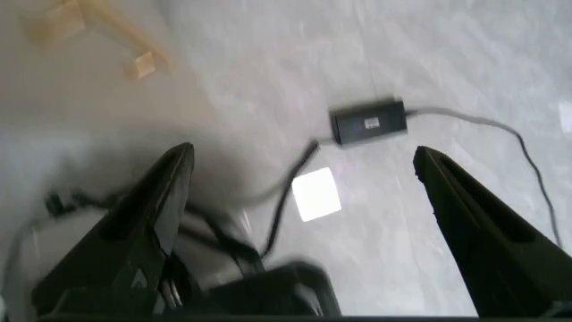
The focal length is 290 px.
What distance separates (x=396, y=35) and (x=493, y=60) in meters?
0.304

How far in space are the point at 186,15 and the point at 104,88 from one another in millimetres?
288

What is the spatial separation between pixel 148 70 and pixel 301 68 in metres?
0.406

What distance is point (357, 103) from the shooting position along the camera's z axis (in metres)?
0.810

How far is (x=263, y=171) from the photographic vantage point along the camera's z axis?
82.2 centimetres

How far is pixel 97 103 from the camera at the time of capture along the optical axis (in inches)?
30.22

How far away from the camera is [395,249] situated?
2.973 ft

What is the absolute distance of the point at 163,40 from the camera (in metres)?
0.764

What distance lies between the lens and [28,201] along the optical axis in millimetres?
776

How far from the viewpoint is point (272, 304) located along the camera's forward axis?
377 mm

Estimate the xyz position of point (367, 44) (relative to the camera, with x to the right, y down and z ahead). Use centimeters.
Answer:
(22.9, -31.9, 80.5)

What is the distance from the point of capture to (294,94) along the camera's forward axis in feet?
2.617

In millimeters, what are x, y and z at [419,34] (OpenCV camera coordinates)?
(375, -349, 810)

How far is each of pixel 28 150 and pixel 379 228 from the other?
3.274 feet

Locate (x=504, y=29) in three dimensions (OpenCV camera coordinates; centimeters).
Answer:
(63.0, -37.5, 83.2)

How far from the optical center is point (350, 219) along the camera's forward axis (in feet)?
2.858

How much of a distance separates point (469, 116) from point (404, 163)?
0.242 metres

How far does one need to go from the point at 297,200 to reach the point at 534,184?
2.570ft
